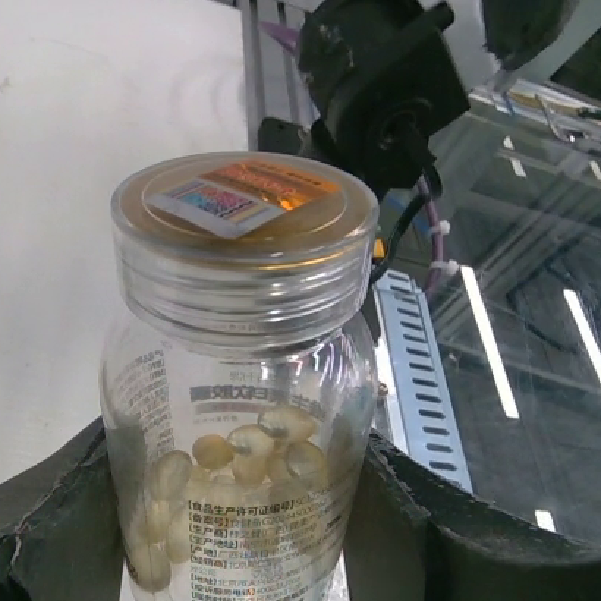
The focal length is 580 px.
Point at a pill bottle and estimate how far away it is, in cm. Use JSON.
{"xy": [238, 374], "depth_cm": 8.4}
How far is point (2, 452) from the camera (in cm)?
24.6
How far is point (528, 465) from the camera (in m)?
0.344
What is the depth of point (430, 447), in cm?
32.7
